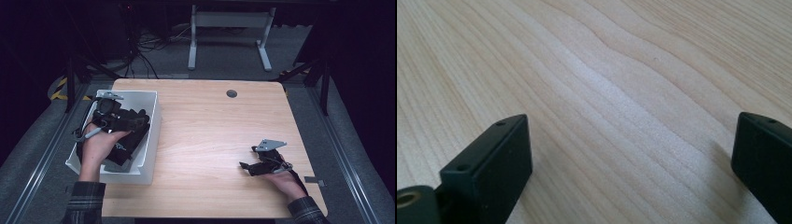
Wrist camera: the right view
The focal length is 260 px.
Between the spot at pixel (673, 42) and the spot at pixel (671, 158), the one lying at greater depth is the spot at pixel (673, 42).
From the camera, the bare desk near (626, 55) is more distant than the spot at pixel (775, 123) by 6 cm.
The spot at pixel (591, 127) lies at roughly 11 cm from the camera.
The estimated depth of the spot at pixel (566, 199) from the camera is 10 cm.
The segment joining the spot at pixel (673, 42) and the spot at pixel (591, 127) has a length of 6 cm.
